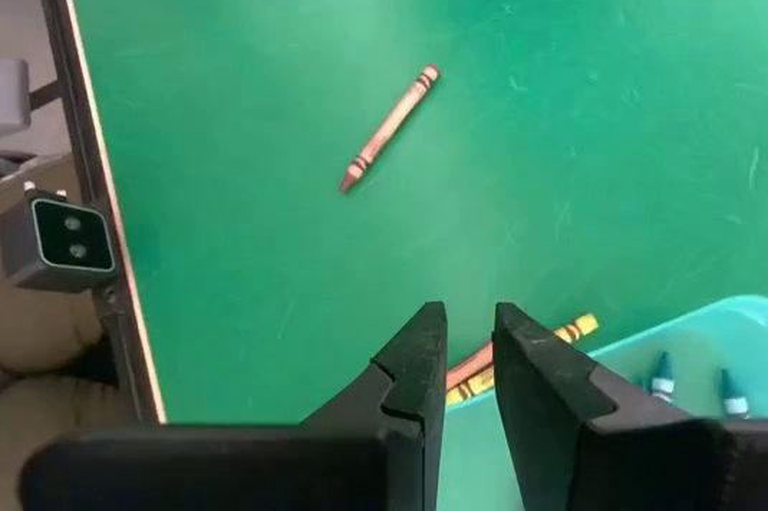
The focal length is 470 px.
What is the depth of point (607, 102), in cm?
25.1
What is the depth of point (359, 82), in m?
0.285
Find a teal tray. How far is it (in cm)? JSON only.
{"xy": [744, 336], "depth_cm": 21.4}
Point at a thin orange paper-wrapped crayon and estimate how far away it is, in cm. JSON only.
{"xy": [428, 75], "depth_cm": 27.2}
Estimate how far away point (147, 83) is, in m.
0.321
